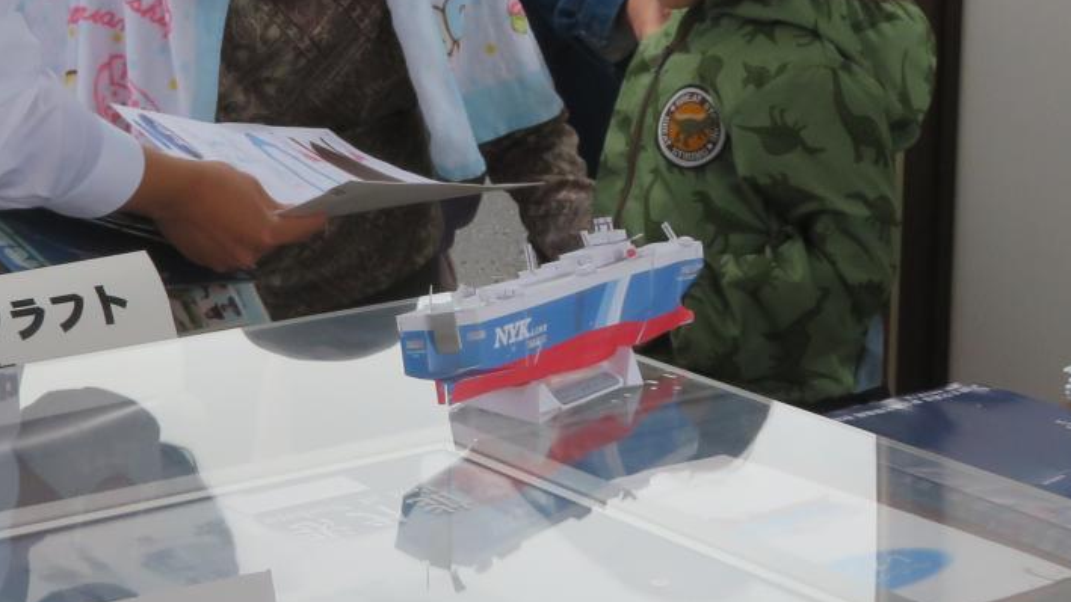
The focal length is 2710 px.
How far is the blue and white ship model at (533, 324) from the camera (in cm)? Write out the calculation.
Edge pixels: (406, 374), (701, 247)
Actual size ≈ 20.1 cm
Size in the image = √((701 - 406)² + (374 - 247)²) = 321 px
Distance = focal length · actual size / size in the image = 2710 · 20.1 / 321 = 169.7 cm
